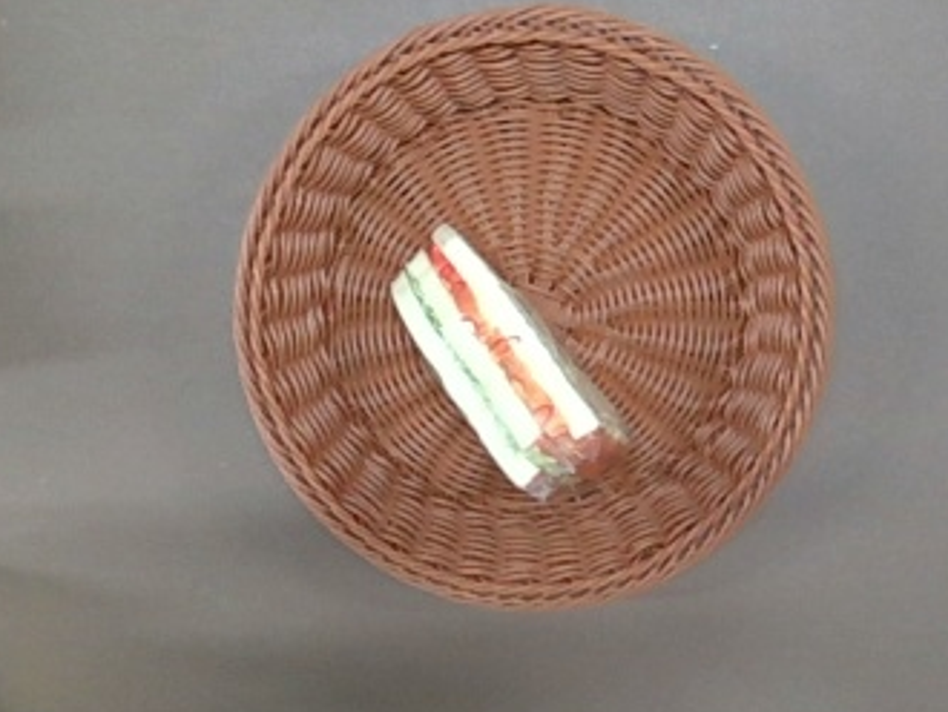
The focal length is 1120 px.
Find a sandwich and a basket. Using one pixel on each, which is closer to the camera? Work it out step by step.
Sandwich: pixel (507, 360), depth ~ 50.9 cm
Basket: pixel (346, 417), depth ~ 59.9 cm
Comparison: 50.9 < 59.9
Closer to the camera: sandwich
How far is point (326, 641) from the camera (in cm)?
64.6
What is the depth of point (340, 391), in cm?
59.8
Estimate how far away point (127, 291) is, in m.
0.604
